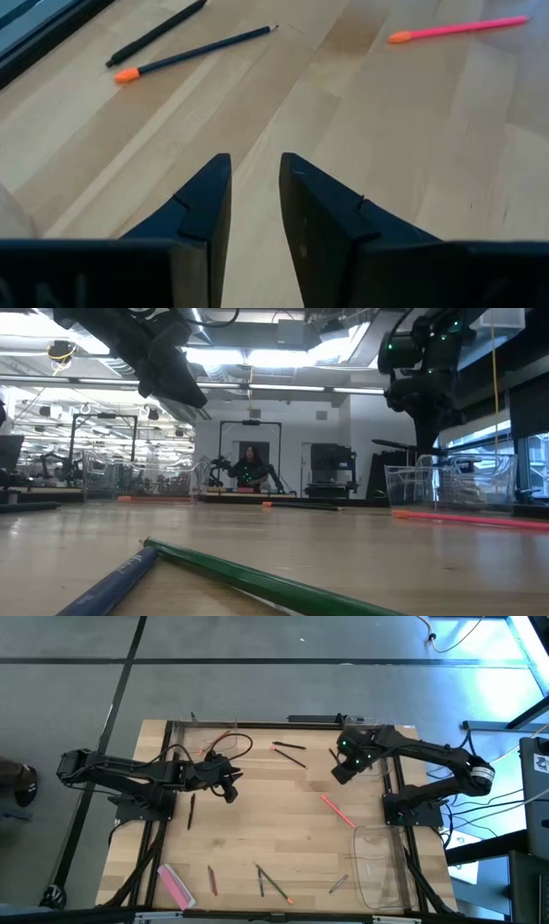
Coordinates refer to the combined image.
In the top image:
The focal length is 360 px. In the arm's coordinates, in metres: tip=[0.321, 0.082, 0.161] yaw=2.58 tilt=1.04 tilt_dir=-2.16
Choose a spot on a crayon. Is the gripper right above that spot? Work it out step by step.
Crayon: at (458, 28)
Spot straight below the gripper: (227, 300)
Gap right in the image ≈ 0.264 m
Gap up in the image ≈ 0.272 m
Image right, in the arm's axes = (cos(yaw), sin(yaw)) = (cos(2.58), sin(2.58)) = (-0.846, 0.533)
Image up, in the arm's axes = (-sin(yaw), cos(yaw)) = (-0.533, -0.846)
Move = gap right × image right + gap up × image up = 0.264 × (-0.846, 0.533) + 0.272 × (-0.533, -0.846) = (-0.368, -0.089) m
New position = tip + move = (0.321, 0.082) + (-0.368, -0.089) = (-0.047, -0.007) m
Length of the move = √((-0.368)² + (-0.089)²) = 0.379 m
Lined up (within 0.02 m)? 0.379 ≥ 0.02, so no
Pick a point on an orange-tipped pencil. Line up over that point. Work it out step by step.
Orange-tipped pencil: at (197, 53)
Spot straight below the gripper: (227, 300)
Gap right in the image ≈ -0.030 m
Gap up in the image ≈ 0.233 m
Image right, in the arm's axes = (cos(yaw), sin(yaw)) = (cos(2.58), sin(2.58)) = (-0.846, 0.533)
Image up, in the arm's axes = (-sin(yaw), cos(yaw)) = (-0.533, -0.846)
Move = gap right × image right + gap up × image up = -0.030 × (-0.846, 0.533) + 0.233 × (-0.533, -0.846) = (-0.099, -0.213) m
New position = tip + move = (0.321, 0.082) + (-0.099, -0.213) = (0.222, -0.131) m
Length of the move = √((-0.099)² + (-0.213)²) = 0.235 m
Lined up before moving (within 0.02 m)? 0.235 ≥ 0.02, so no
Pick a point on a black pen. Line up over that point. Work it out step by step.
Black pen: at (155, 32)
Spot straight below the gripper: (227, 300)
Gap right in the image ≈ -0.078 m
Gap up in the image ≈ 0.263 m
Image right, in the arm's axes = (cos(yaw), sin(yaw)) = (cos(2.58), sin(2.58)) = (-0.846, 0.533)
Image up, in the arm's axes = (-sin(yaw), cos(yaw)) = (-0.533, -0.846)
Move = gap right × image right + gap up × image up = -0.078 × (-0.846, 0.533) + 0.263 × (-0.533, -0.846) = (-0.074, -0.264) m
New position = tip + move = (0.321, 0.082) + (-0.074, -0.264) = (0.247, -0.182) m
Length of the move = √((-0.074)² + (-0.264)²) = 0.274 m
Lined up before moving (within 0.02 m)? 0.274 ≥ 0.02, so no
